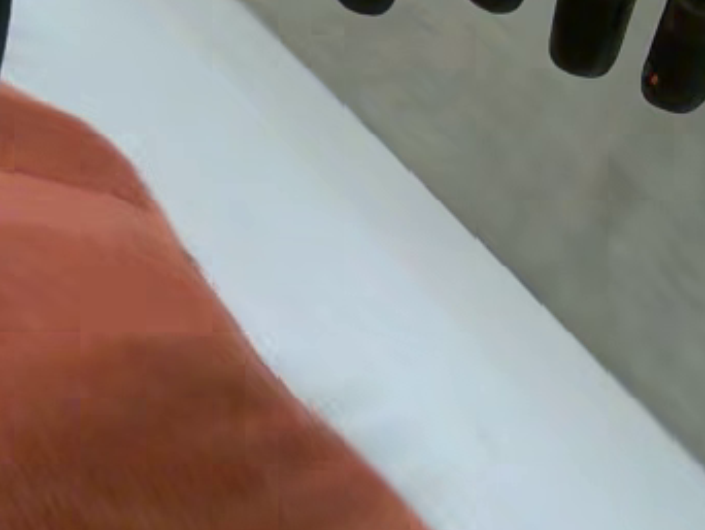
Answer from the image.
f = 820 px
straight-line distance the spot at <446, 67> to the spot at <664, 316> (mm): 275
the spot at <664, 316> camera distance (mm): 614
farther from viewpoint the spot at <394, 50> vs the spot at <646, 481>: spot at <394, 50>
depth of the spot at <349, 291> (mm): 458
